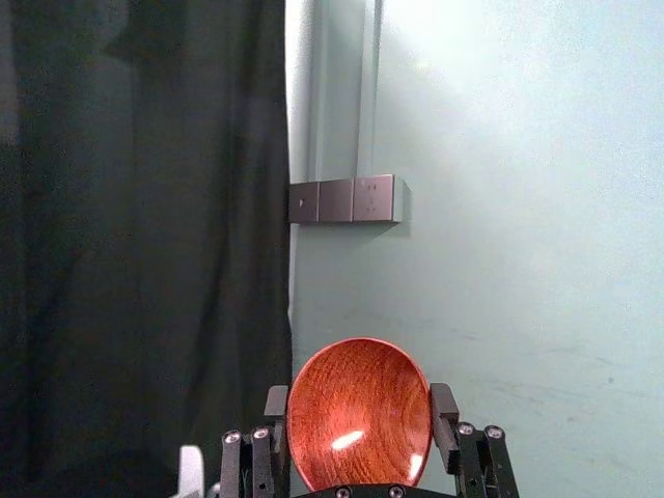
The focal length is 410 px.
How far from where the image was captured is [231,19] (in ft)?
2.77

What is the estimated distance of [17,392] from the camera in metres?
0.66

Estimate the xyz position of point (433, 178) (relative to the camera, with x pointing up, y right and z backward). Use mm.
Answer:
(131, 188, -751)

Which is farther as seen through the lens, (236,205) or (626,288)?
(236,205)

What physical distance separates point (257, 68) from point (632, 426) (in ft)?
3.01

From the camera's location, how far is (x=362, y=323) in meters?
0.84

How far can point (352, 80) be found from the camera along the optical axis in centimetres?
84.8

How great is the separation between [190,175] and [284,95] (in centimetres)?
27.9

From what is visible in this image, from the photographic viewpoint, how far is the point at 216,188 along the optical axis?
85.7cm

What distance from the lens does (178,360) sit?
33.17 inches

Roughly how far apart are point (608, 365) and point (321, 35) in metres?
0.83

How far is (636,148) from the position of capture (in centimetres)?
56.6

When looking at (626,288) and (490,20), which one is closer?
(626,288)

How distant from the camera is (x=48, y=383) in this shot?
0.70 m

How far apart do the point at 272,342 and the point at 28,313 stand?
1.504ft

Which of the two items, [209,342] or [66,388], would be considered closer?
[66,388]

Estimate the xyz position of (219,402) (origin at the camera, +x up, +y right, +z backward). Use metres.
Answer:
(-0.334, -0.245, -0.893)
